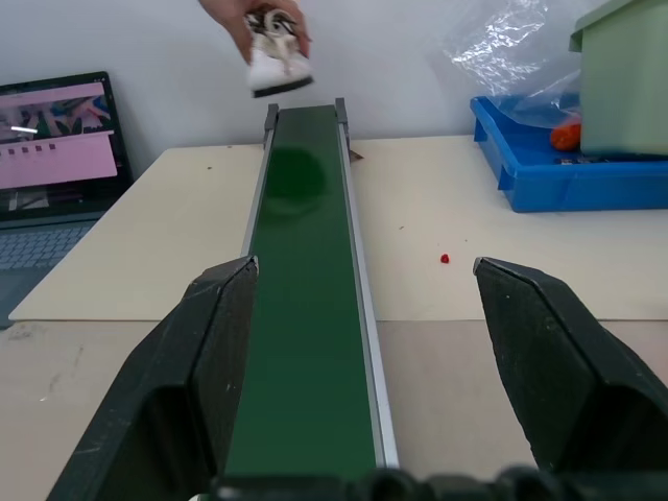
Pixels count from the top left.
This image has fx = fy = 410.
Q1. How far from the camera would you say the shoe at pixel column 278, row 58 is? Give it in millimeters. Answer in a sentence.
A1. The shoe at pixel column 278, row 58 is at a depth of 397 mm.

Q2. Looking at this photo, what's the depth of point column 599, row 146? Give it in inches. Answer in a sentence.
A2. The estimated depth of point column 599, row 146 from the camera is 16.9 in.

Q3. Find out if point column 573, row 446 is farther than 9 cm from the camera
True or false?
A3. false

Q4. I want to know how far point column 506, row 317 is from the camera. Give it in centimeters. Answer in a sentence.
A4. In camera coordinates, point column 506, row 317 has a depth of 8.7 cm.

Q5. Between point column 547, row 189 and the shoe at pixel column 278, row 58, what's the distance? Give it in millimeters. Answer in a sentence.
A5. As the crow flies, point column 547, row 189 to the shoe at pixel column 278, row 58 is 308 mm.

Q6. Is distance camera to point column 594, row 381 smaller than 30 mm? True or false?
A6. false

